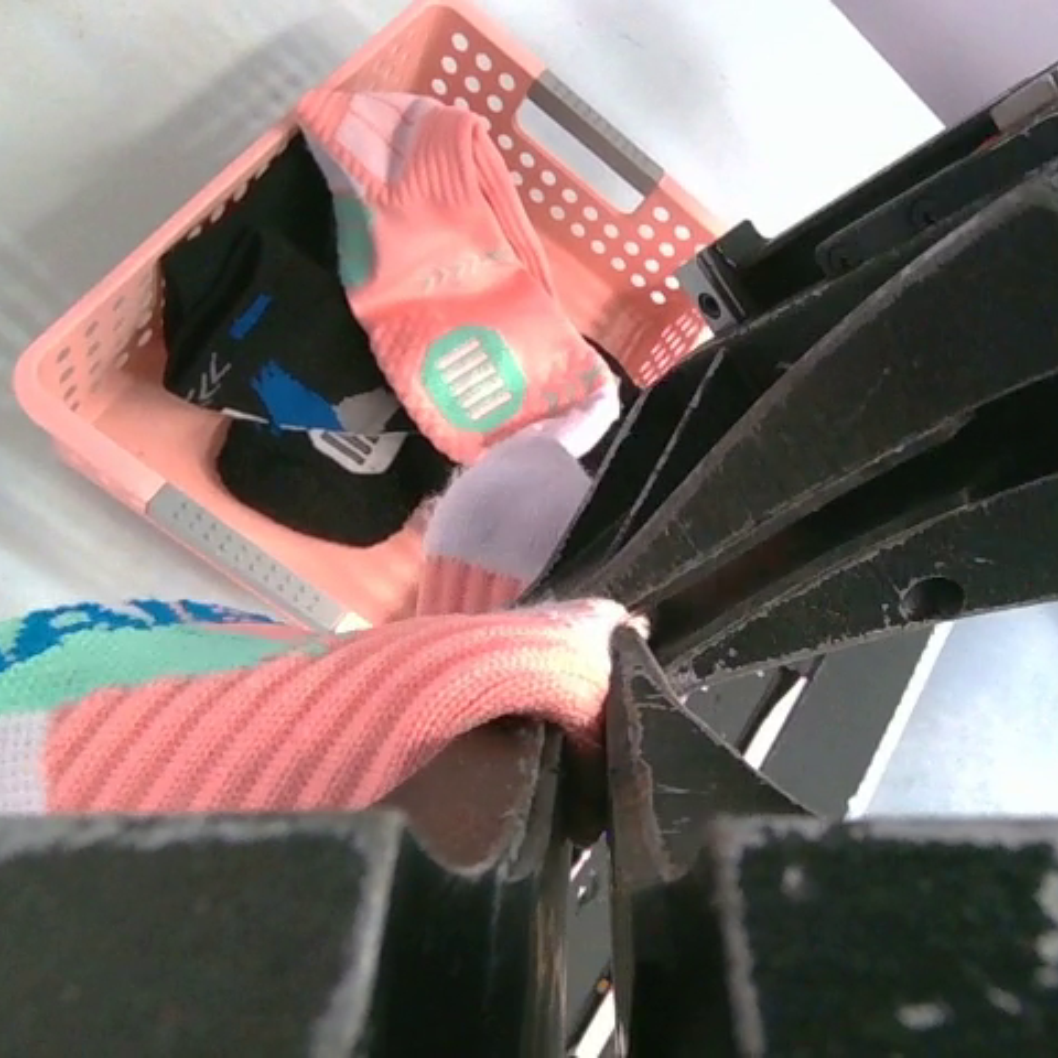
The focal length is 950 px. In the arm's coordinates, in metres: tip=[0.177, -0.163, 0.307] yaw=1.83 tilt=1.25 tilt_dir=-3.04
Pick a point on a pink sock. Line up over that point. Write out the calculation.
Pink sock: at (492, 364)
Going straight down, the gripper lands at: (292, 783)
Error right in the picture: about 0.062 m
Error up in the picture: about 0.183 m
Picture right, in the arm's axes = (cos(yaw), sin(yaw)) = (cos(1.83), sin(1.83)) = (-0.256, 0.967)
Picture up, in the arm's axes = (-sin(yaw), cos(yaw)) = (-0.967, -0.256)
Move = error right * picture right + error up * picture up = 0.062 * (-0.256, 0.967) + 0.183 * (-0.967, -0.256) = (-0.193, 0.013) m
Target = tip + move = (0.177, -0.163) + (-0.193, 0.013) = (-0.016, -0.150) m
Distance to move = sqrt((-0.193)^2 + 0.013^2) = 0.193 m
Lined up to begin with (within 0.02 m)? 0.193 >= 0.02, so no
